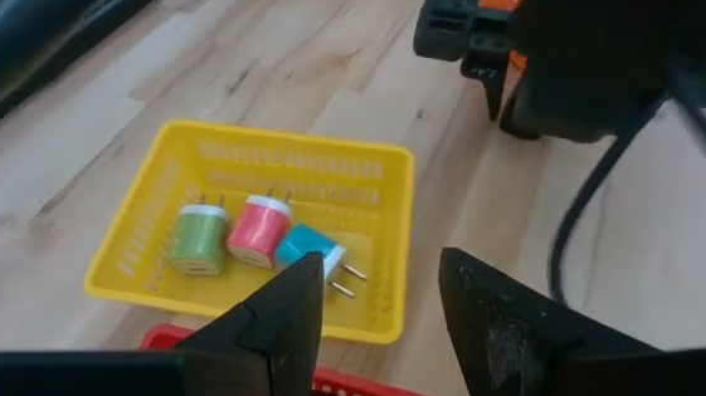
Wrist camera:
quick check: the point at [366, 262] or the point at [288, 277] closer to cam?
The point at [288, 277].

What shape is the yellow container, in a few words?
Rectangular with rounded corners

Estimate depth: the point at [331, 303].
243 mm.

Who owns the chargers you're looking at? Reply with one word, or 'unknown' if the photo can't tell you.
Unknown

Is the distance from the camera to the point at [675, 55] greater than the distance to the point at [410, 35]?
No.

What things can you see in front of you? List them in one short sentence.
I can see a yellow basket holding green, pink and blue plug adapters, part of a red container, black gripper fingers, another dark device with a cable, and a wood-patterned surface.

How far away does the yellow tray at [350, 204] sit from the point where this was shot?
277 mm.

